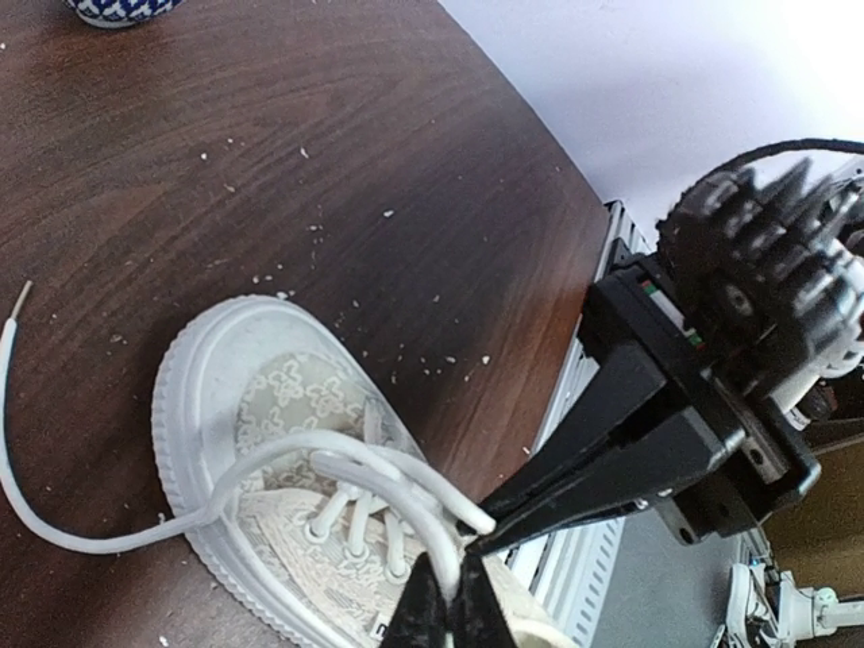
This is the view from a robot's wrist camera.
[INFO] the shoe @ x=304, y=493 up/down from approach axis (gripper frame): down by 21 mm
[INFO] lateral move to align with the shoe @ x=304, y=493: left by 49 mm
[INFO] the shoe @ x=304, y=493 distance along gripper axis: 46 mm
